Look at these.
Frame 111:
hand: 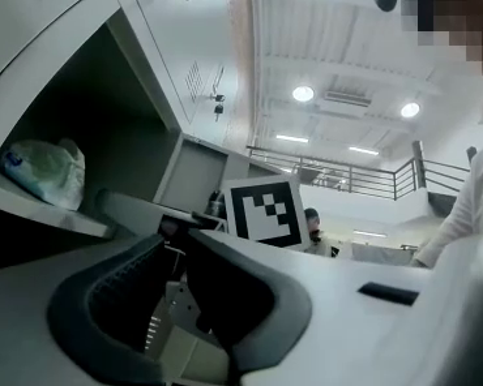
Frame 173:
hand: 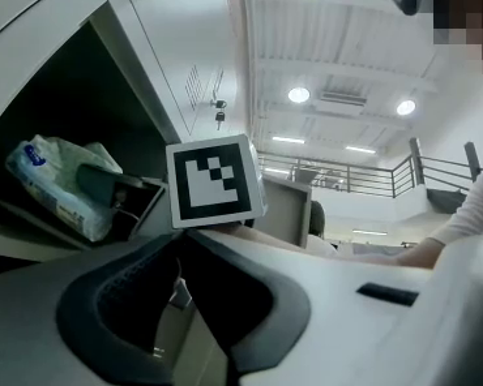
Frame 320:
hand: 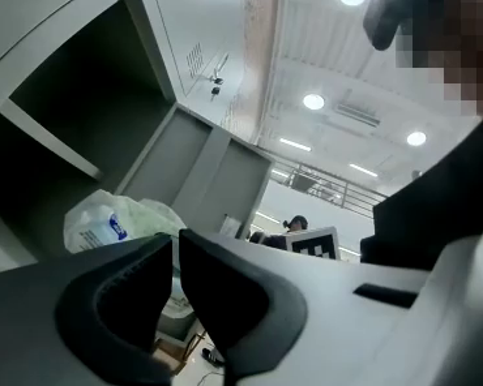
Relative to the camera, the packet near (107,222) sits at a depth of 14.5 centimetres.
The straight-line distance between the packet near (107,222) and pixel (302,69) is 514.9 centimetres.
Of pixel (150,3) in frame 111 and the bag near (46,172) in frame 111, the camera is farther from the bag near (46,172) in frame 111.
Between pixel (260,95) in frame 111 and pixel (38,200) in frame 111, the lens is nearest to pixel (38,200) in frame 111.
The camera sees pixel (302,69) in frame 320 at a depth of 414.5 centimetres.
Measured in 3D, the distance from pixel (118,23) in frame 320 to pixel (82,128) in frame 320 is 27.9 centimetres.
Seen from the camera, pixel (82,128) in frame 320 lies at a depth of 35.2 centimetres.
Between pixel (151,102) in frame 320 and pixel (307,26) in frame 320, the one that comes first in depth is pixel (151,102) in frame 320.
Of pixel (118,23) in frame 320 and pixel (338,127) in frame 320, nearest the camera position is pixel (118,23) in frame 320.
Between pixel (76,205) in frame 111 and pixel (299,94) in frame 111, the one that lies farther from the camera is pixel (299,94) in frame 111.
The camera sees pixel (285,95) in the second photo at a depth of 492.8 centimetres.
